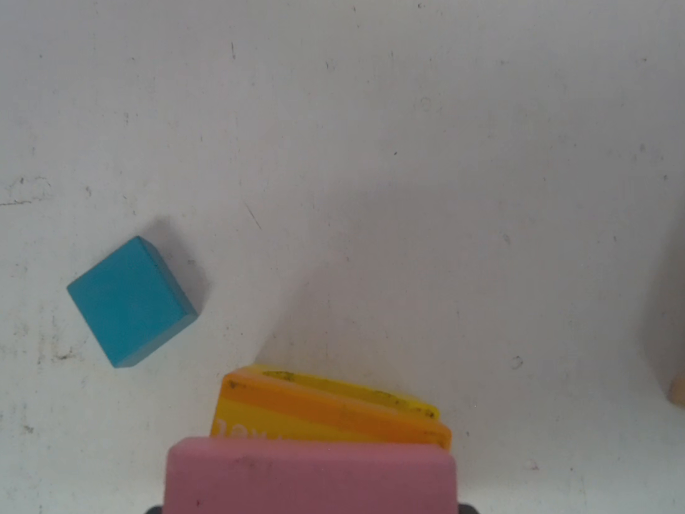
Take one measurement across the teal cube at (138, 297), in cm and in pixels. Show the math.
True size ≈ 3.1 cm
Opposite edges: (91, 330), (173, 274)
Apparent size = √((173 − 91)² + (330 − 274)²) = 99 px
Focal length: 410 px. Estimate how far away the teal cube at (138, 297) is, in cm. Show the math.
Depth = focal length × true size ÷ apparent size = 410 × 3.1 ÷ 99 = 12.8 cm
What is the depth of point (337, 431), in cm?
10.2
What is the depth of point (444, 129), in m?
0.15
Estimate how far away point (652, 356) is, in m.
0.14
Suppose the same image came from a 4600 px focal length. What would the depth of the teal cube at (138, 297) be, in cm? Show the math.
Depth = focal length × true size ÷ apparent size = 4600 × 3.1 ÷ 99 = 144.0 cm
